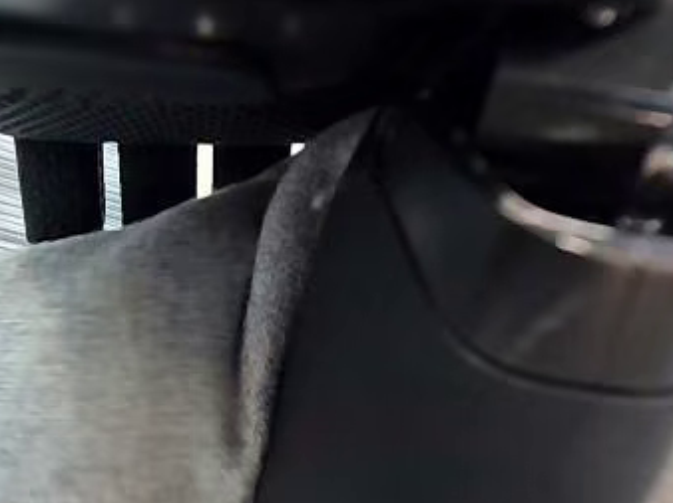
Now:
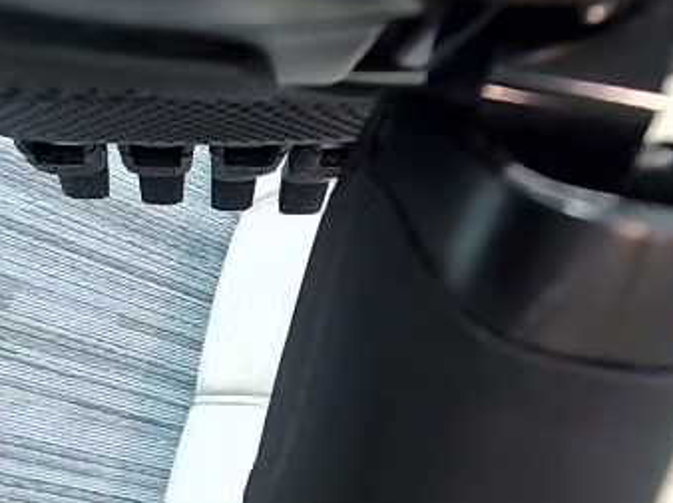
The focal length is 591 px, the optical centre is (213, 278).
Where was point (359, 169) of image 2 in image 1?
on the gripper
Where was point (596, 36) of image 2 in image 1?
on the gripper
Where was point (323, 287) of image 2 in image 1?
on the gripper
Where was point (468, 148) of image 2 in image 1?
on the gripper
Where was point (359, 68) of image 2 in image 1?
on the gripper
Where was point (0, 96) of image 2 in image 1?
on the gripper
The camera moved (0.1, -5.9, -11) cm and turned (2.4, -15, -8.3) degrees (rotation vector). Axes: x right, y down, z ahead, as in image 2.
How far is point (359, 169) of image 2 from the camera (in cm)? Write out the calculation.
In image 1: it moves with the camera, so can't triangulate
Depth by eye ~ 5.9 cm
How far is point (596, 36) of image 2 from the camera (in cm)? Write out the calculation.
In image 1: it moves with the camera, so can't triangulate
Depth by eye ~ 4.7 cm
